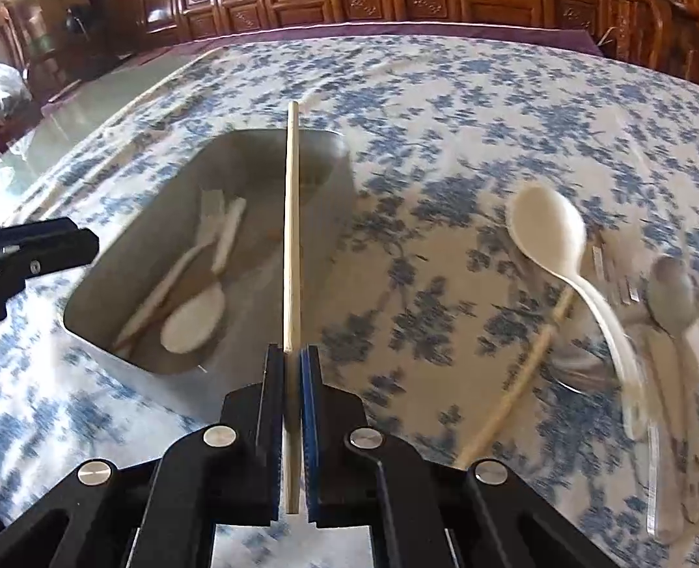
Query: What's the distance from my viewpoint to the spot at (97, 413) in millimeters?
Result: 203 mm
Query: distance the spot at (105, 89) and the spot at (15, 239)
I need it in millimeters.
Result: 835 mm
Query: For this image, determine the depth of the spot at (154, 300). I need it in millimeters.
Result: 251 mm
Query: In this photo, does the spot at (105, 89) lie less than 400 mm from the point the shot was taken from?
Result: No
Query: Which is closer to where the photo was taken from, the spot at (15, 239) or the spot at (352, 179)?
Result: The spot at (15, 239)
Query: How far does the camera sit from the spot at (282, 384) in millimeters?
Result: 103 mm
Query: depth from camera for the spot at (407, 307)
I need it in millimeters.
Result: 236 mm
